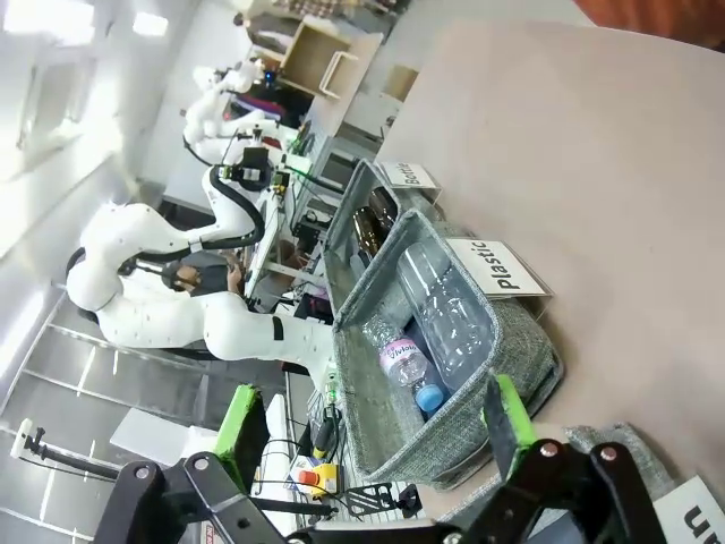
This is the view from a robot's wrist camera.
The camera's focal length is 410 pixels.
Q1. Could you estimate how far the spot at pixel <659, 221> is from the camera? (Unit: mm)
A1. 284 mm

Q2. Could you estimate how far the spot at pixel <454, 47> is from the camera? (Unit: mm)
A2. 723 mm

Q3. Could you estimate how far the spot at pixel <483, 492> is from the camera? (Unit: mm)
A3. 274 mm

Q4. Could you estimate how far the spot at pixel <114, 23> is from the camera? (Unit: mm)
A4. 2317 mm

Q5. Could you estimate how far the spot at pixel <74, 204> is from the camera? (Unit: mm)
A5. 2960 mm

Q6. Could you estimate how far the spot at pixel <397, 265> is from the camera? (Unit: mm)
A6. 577 mm

